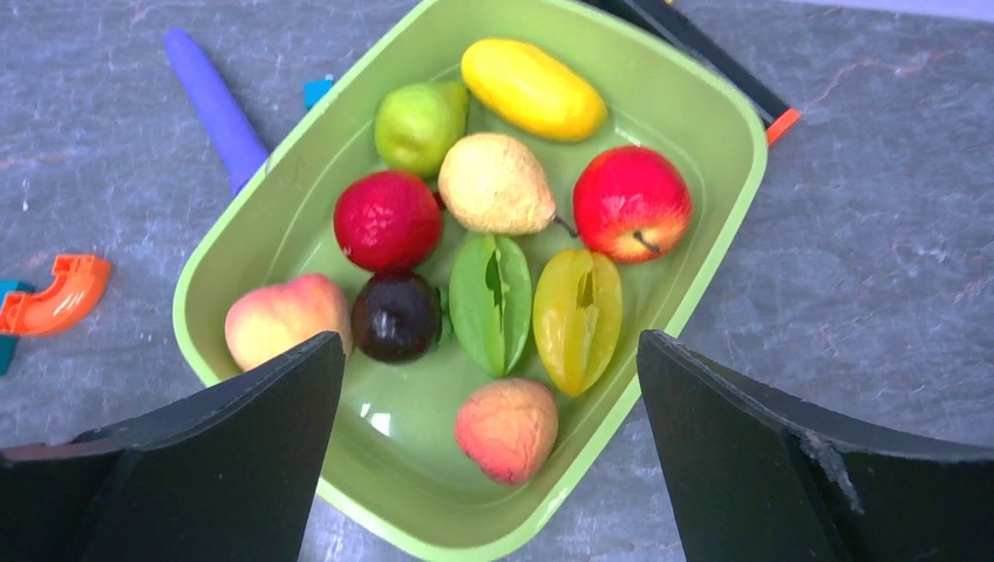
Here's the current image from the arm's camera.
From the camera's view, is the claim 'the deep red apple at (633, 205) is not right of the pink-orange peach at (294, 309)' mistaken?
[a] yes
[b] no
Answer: [a]
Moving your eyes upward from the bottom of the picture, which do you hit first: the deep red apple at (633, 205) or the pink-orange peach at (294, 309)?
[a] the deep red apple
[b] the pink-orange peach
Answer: [b]
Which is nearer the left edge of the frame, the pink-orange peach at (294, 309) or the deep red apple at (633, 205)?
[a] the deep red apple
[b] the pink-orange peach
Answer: [b]
